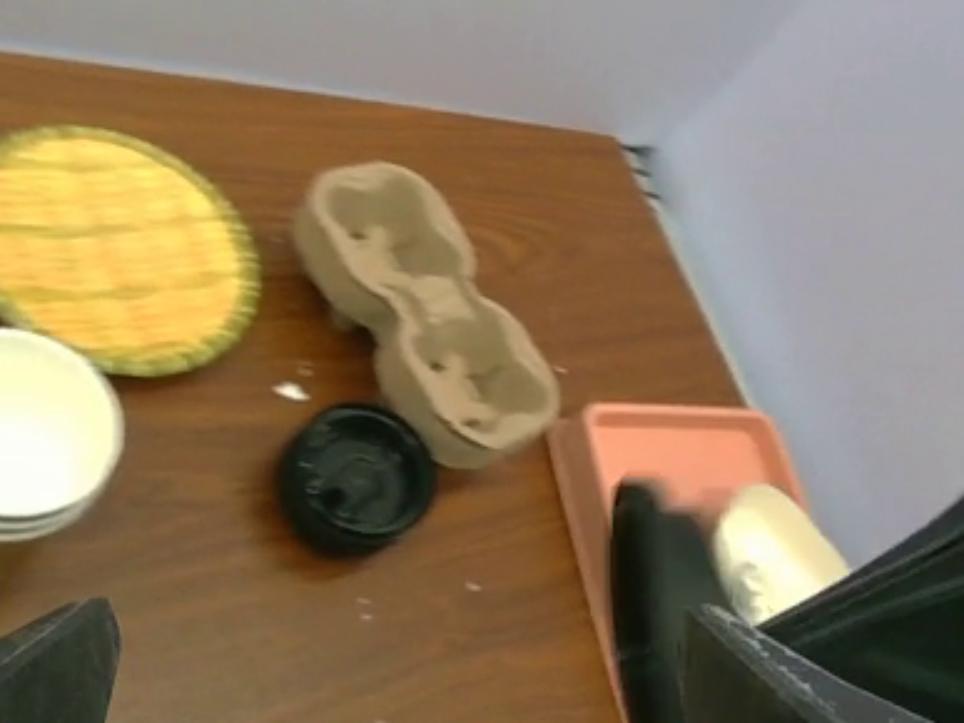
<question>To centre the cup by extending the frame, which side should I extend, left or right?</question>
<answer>Left</answer>
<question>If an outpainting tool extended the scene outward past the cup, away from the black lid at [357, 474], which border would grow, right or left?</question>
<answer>Left</answer>
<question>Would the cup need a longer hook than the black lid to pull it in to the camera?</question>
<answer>No</answer>
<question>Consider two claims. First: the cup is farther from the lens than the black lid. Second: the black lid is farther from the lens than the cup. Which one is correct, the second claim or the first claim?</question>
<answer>The second claim</answer>
